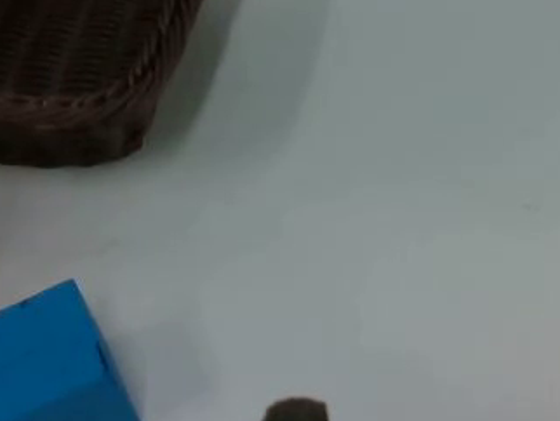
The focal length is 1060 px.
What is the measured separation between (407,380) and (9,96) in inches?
8.36

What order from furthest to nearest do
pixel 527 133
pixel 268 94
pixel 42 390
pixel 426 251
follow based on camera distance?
1. pixel 268 94
2. pixel 527 133
3. pixel 426 251
4. pixel 42 390

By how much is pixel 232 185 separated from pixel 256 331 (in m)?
0.08

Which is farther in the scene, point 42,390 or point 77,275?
point 77,275

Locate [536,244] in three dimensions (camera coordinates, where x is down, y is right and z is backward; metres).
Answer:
(0.015, 0.114, -0.464)

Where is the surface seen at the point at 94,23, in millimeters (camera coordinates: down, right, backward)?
(-101, -99, -579)

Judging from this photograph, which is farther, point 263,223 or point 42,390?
point 263,223

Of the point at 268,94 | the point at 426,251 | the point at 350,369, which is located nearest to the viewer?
the point at 350,369

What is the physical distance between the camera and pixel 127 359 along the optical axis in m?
0.46

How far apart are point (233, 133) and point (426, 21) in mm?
123

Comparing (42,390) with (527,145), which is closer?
(42,390)

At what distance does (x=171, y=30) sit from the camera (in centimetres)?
49.3

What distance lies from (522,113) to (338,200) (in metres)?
0.10

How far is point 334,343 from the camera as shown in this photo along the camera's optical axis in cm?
44.9

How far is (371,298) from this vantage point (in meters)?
0.46

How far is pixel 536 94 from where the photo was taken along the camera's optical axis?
1.704 feet

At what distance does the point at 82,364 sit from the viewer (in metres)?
0.40

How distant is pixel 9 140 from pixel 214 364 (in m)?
0.15

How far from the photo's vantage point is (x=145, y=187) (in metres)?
0.52

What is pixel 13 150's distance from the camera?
0.52 metres

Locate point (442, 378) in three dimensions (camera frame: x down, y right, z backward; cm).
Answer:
(6.9, 6.6, -43.1)

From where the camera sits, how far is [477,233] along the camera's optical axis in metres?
0.47

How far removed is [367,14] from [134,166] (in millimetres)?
152
